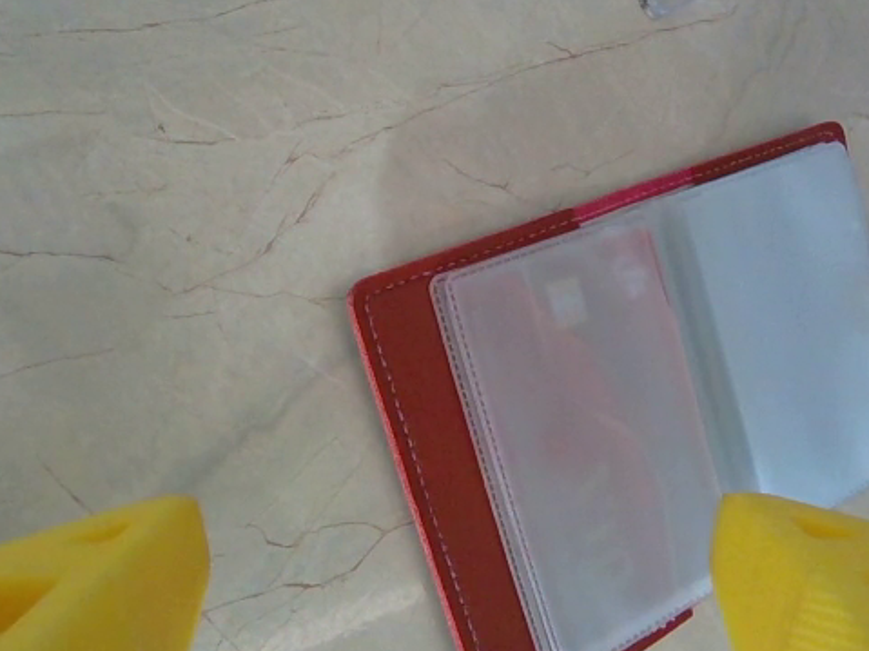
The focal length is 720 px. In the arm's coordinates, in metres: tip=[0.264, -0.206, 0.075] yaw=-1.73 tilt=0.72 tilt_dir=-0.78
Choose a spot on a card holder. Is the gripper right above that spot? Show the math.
Card holder: at (666, 356)
Spot straight below the gripper: (326, 466)
Error right in the picture ≈ 0.077 m
Error up in the picture ≈ 0.021 m
Picture right, in the arm's axes = (cos(yaw), sin(yaw)) = (cos(-1.73), sin(-1.73)) = (-0.159, -0.987)
Picture up, in the arm's axes = (-sin(yaw), cos(yaw)) = (0.987, -0.159)
Move = error right × picture right + error up × picture up = 0.077 × (-0.159, -0.987) + 0.021 × (0.987, -0.159) = (0.008, -0.079) m
Goal = tip + move = (0.264, -0.206) + (0.008, -0.079) = (0.272, -0.285) m
Distance to move = √(0.008² + (-0.079)²) = 0.079 m
Lined up (within 0.02 m)? 0.079 ≥ 0.02, so no
